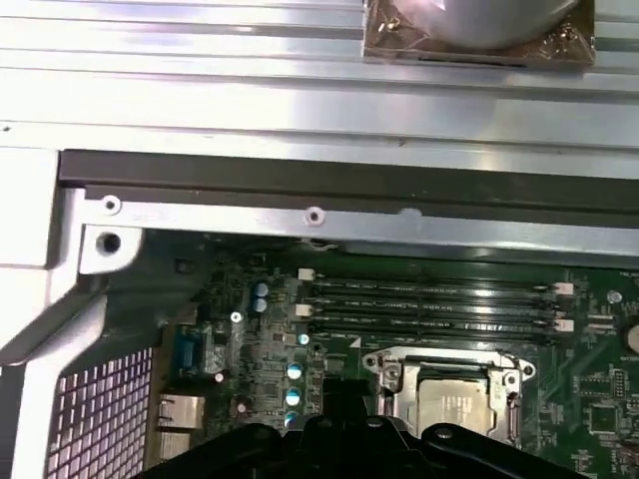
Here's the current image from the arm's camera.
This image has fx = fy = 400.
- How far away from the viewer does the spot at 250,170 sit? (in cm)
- 9.6 centimetres
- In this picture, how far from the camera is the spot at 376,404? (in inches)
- 9.0 inches
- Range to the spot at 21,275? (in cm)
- 9.6 centimetres
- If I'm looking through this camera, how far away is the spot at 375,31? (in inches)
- 10.9 inches
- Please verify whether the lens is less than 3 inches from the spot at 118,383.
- No
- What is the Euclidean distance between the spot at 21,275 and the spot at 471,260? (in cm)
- 22.0 centimetres
